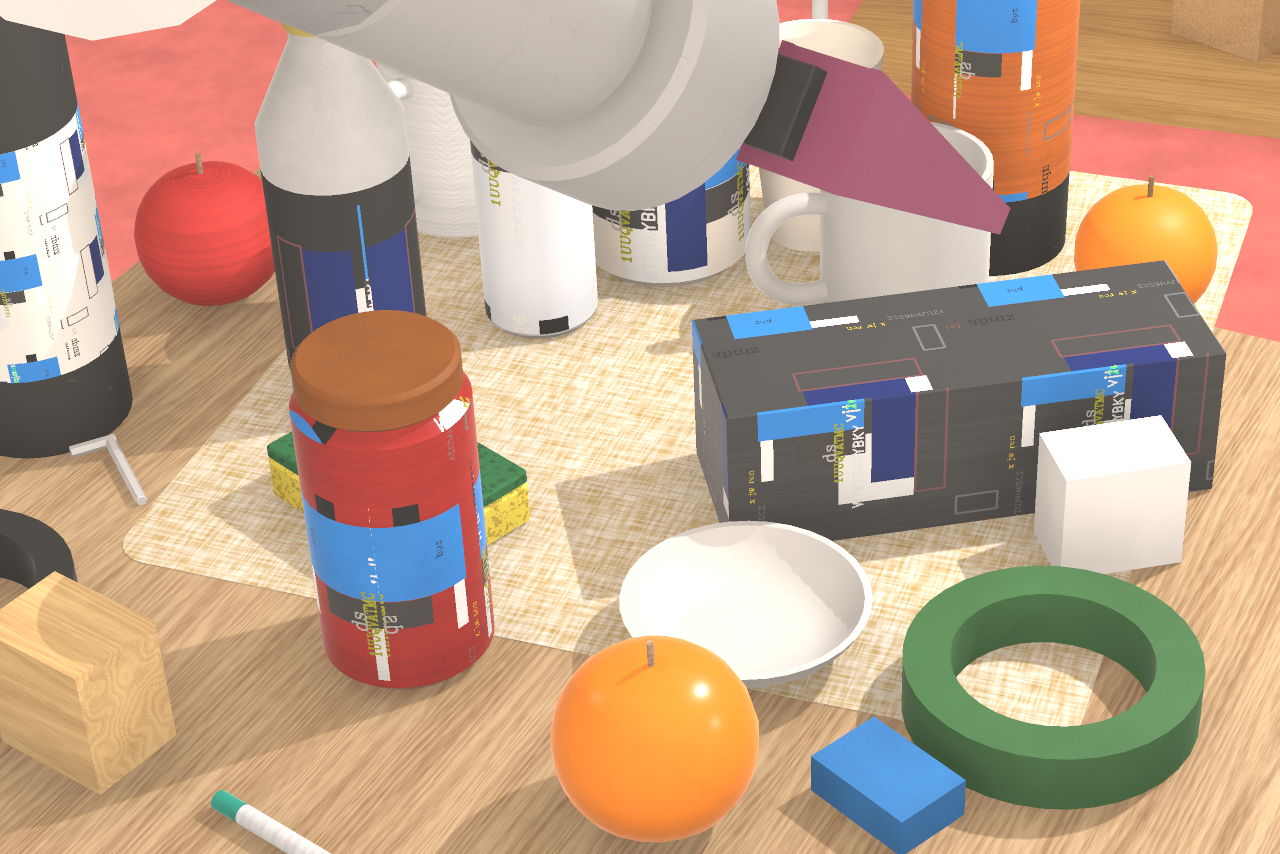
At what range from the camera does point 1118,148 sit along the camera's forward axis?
2.608 m

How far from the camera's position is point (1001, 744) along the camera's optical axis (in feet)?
2.993

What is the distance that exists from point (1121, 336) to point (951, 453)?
0.085 m

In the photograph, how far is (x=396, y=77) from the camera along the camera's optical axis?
4.027ft

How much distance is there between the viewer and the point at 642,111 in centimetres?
54.4

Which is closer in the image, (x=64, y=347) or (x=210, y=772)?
(x=210, y=772)

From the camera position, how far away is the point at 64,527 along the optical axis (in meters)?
1.083

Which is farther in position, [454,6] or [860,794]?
[860,794]

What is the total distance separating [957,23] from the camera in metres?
1.148

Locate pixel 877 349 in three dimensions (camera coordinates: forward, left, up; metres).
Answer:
(1.043, -0.097, 0.032)

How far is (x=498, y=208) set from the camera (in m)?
1.148

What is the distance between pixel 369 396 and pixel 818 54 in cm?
37.2

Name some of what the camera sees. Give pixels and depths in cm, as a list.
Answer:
- block (81, 682): 91.7 cm

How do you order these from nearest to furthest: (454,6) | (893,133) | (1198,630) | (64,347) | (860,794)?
(454,6), (893,133), (860,794), (1198,630), (64,347)

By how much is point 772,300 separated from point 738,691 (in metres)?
0.349

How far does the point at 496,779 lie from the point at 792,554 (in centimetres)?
16.0

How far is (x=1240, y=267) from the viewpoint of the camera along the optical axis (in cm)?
241.1

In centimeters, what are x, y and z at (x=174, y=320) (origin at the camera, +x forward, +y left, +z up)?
(121.5, 22.1, 5.1)
